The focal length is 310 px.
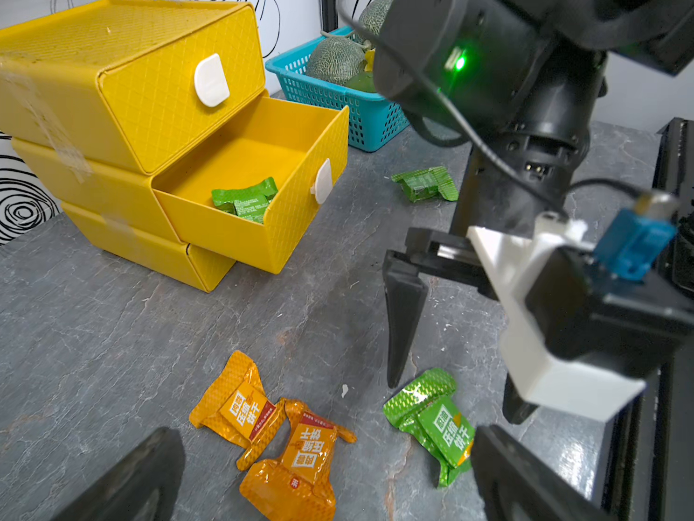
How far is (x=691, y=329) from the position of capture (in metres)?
0.096

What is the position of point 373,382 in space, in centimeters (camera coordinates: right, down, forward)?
(2.4, 10.7, 29.5)

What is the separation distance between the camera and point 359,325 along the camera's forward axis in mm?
333

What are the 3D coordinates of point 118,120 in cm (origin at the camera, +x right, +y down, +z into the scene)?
(-16.4, -9.4, 21.3)

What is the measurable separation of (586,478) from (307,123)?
15.81 inches

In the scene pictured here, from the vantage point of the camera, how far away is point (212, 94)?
27.6 cm

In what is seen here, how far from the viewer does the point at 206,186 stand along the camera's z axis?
1.146 ft

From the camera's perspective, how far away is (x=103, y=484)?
2.55 inches

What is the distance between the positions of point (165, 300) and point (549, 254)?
0.376 meters

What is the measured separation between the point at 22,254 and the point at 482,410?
1.968 ft

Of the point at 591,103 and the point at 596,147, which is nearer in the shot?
the point at 591,103

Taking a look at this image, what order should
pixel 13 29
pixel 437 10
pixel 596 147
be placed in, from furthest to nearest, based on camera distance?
pixel 596 147, pixel 13 29, pixel 437 10

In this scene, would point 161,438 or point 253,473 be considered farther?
point 253,473

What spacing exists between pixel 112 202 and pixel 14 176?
0.979 feet

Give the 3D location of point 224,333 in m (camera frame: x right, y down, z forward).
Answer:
(-0.133, 0.074, 0.328)

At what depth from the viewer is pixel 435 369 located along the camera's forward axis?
29.6 centimetres

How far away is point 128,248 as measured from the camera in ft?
1.177

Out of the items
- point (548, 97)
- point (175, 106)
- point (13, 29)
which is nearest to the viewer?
point (548, 97)

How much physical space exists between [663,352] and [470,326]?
9.43 inches

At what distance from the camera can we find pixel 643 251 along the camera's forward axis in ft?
0.321

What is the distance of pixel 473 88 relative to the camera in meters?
0.146

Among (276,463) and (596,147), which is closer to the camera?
(276,463)

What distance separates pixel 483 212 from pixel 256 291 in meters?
0.263
